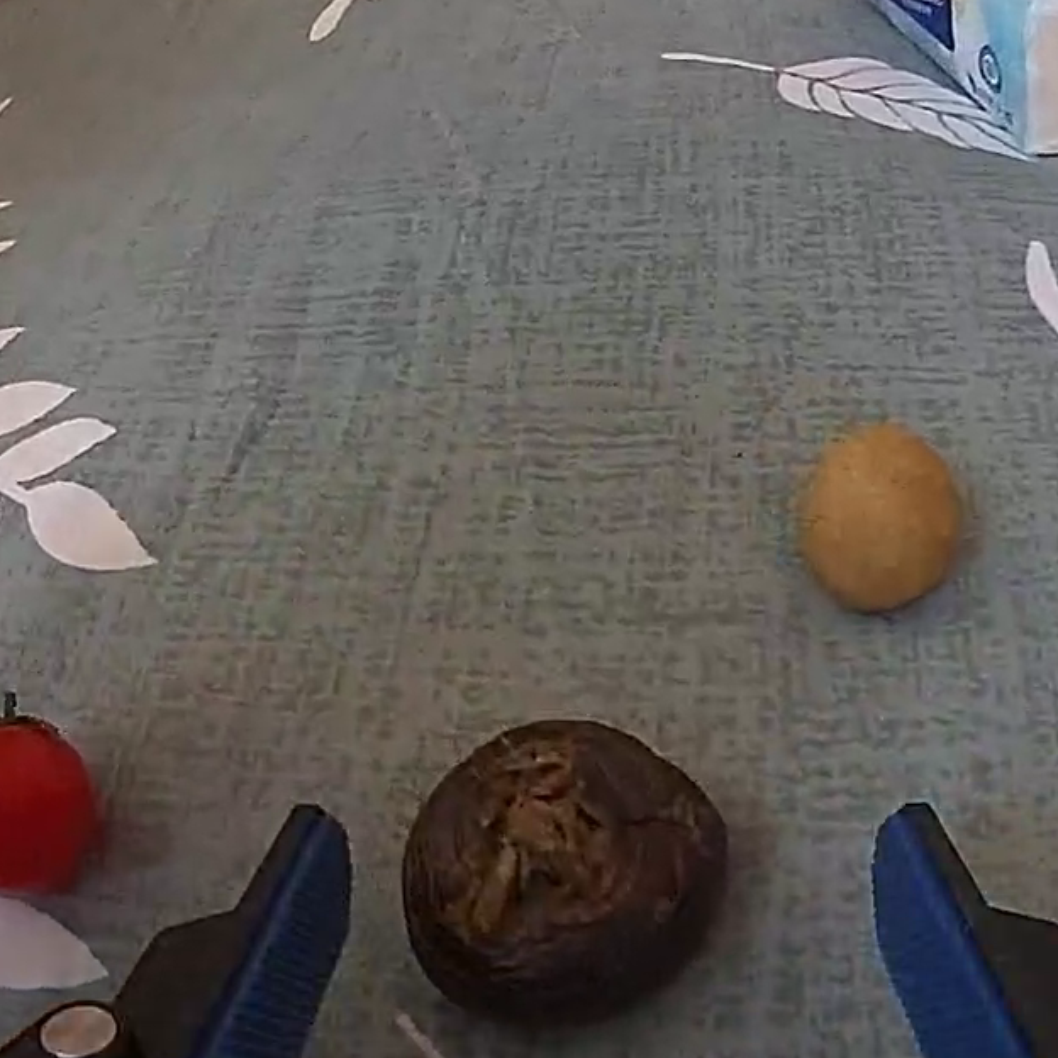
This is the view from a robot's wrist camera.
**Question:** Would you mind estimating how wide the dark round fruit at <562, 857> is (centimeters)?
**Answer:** 3.8 centimeters

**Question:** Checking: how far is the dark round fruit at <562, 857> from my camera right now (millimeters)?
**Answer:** It's 119 millimeters away.

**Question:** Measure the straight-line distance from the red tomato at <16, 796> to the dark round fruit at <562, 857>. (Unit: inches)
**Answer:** 3.2 inches

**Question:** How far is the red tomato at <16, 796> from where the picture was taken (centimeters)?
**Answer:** Maybe 13.3 centimeters.

